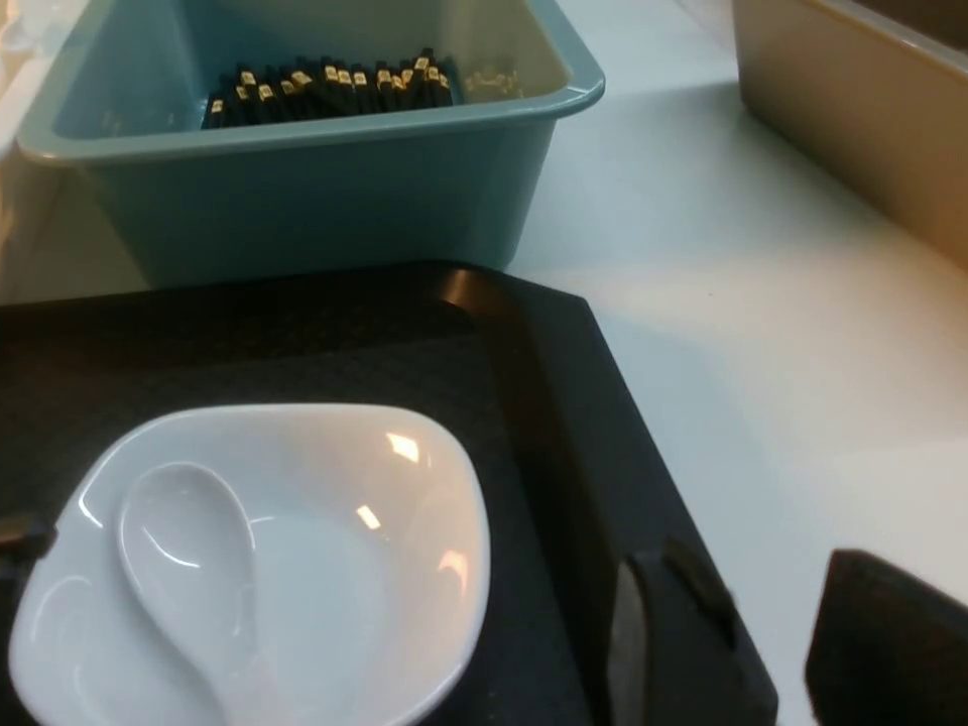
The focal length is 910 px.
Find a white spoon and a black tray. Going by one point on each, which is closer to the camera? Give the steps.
White spoon: at (186, 542), depth ≈ 27.6 cm
Black tray: at (451, 341), depth ≈ 37.0 cm
Comparison: 27.6 < 37.0
Closer to the camera: white spoon
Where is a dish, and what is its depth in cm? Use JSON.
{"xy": [347, 475], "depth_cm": 28.8}
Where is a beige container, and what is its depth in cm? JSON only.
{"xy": [889, 82], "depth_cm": 39.4}
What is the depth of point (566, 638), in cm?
25.6
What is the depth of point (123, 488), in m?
0.28
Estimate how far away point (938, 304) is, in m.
0.39
